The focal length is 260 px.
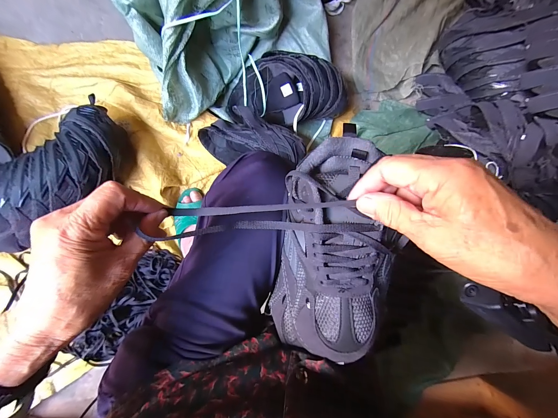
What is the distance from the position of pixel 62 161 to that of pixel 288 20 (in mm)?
680

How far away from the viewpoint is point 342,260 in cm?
25.7

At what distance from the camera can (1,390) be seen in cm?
17.8

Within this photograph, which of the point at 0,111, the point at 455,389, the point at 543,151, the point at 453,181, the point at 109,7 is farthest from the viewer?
the point at 455,389

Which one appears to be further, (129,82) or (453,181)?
(129,82)

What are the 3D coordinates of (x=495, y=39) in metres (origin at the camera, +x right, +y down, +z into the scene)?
(0.518, -0.407, 0.615)

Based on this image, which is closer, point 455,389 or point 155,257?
point 155,257

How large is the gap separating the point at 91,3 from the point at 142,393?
953mm

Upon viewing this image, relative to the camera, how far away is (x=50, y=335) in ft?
0.611

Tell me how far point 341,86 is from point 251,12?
11.47 inches

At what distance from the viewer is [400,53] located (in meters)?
0.826

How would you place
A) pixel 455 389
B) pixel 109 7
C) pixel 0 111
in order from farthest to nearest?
pixel 455 389 > pixel 109 7 > pixel 0 111

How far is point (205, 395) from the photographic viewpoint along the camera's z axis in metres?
0.222

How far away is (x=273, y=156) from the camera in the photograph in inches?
12.76

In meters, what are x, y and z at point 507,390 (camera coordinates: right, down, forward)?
(0.680, 0.540, 0.763)

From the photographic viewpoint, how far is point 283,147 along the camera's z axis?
0.608m

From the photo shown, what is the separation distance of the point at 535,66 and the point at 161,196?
0.879 meters

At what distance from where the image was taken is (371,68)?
0.802 m

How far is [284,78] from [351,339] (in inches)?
25.72

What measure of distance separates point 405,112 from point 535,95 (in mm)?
323

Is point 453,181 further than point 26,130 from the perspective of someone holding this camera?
No

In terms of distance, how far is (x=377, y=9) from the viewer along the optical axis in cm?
82.1

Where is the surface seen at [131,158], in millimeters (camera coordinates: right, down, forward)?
(-399, -137, 694)
